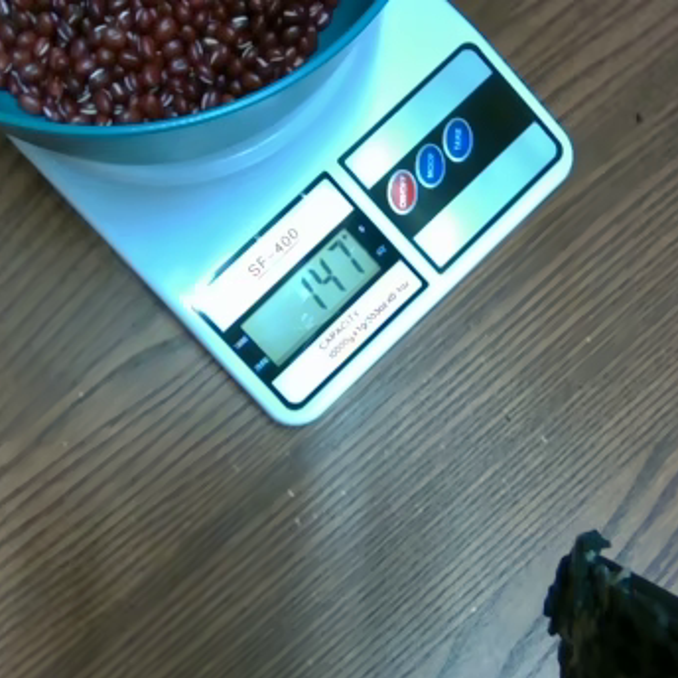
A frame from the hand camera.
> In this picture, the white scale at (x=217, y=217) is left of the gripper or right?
Left
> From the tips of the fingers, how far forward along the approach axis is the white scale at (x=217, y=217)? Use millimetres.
About 154 millimetres
